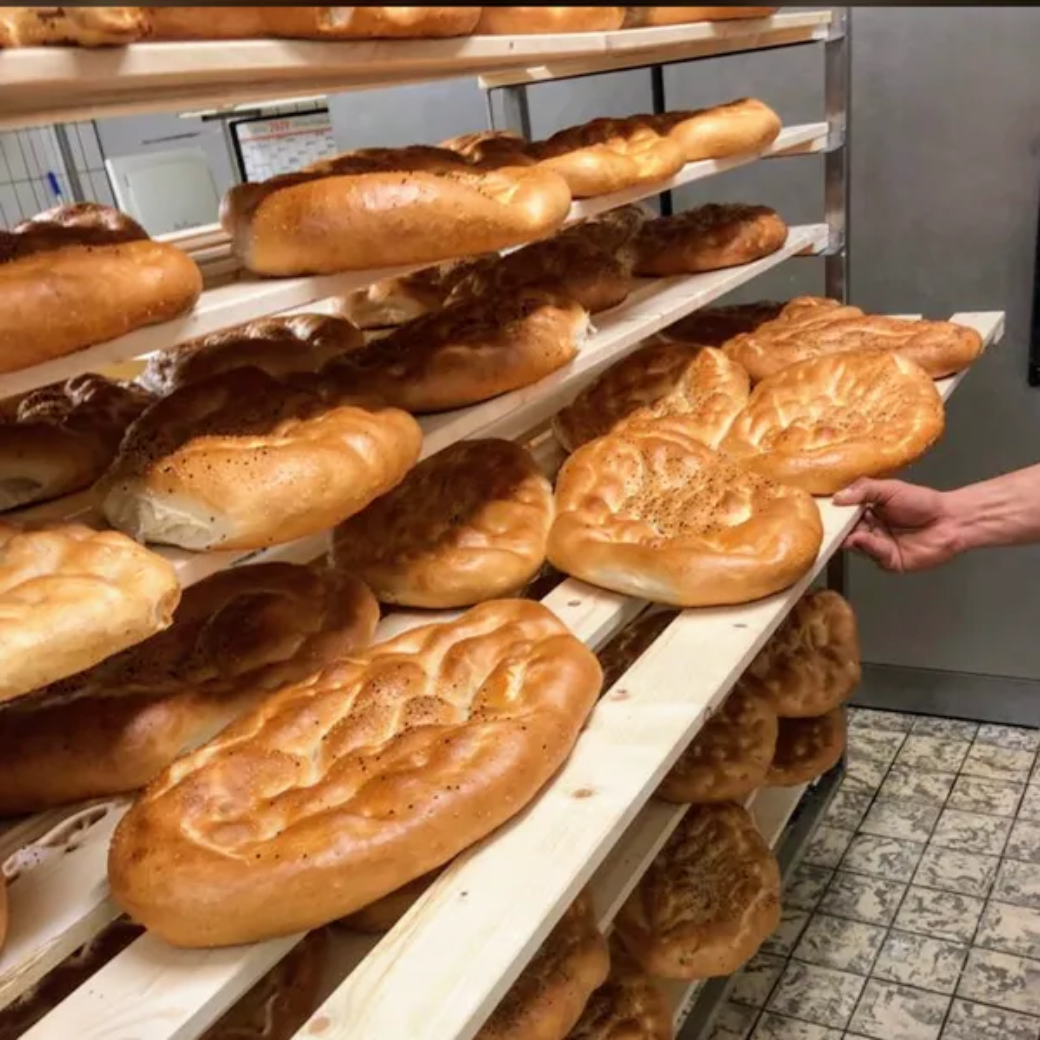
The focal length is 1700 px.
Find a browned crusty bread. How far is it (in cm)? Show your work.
Location: (356, 777)
Endpoints: (123, 905), (591, 652)
Span in pixels = sqrt((591 - 123)**2 + (905 - 652)**2) = 532 px
Physical span ~ 34.2 cm
Depth = focal length * physical span / span in pixels = 1700 * 34.2 / 532 = 109.3 cm
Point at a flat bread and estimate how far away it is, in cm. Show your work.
Location: (678, 522)
Endpoints: (557, 498), (817, 550)
Span in pixels = sqrt((817 - 557)**2 + (550 - 498)**2) = 265 px
Physical span ~ 21.5 cm
Depth = focal length * physical span / span in pixels = 1700 * 21.5 / 265 = 137.9 cm
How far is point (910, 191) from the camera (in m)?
2.04
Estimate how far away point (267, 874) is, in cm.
103.0
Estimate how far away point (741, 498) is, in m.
1.42
